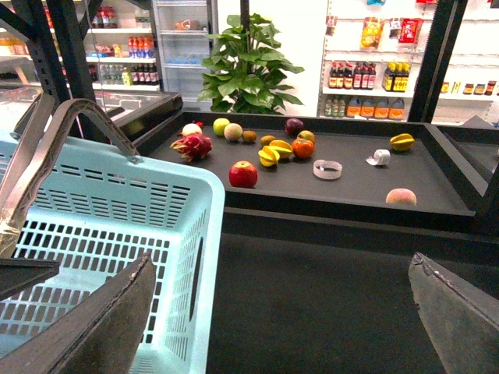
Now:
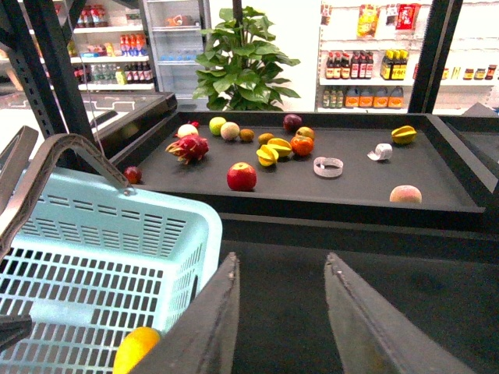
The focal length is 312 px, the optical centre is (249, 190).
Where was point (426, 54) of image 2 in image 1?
[426, 67]
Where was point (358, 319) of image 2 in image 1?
on the gripper
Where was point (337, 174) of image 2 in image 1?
[335, 177]
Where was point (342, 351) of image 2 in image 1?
on the gripper
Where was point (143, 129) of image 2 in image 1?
[149, 127]
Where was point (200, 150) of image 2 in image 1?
[204, 148]
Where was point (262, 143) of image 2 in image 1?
[264, 145]
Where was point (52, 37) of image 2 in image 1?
[70, 32]
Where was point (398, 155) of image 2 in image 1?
[395, 161]
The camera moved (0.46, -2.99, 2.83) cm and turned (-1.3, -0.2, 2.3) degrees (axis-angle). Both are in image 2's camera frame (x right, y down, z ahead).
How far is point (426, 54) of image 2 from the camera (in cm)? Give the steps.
Match in image 1: (426, 67)
Lens distortion: small
Corrected for the turn = (426, 67) rotated by (1.3, 0.2, -2.3) degrees = (424, 51)
Shift in y = 51 − 54 = -3 px, too small to triangulate
Estimated depth ≈ 153.9 cm
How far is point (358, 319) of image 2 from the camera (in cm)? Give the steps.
Match in image 1: it moves with the camera, so can't triangulate
Estimated depth ≈ 7.4 cm
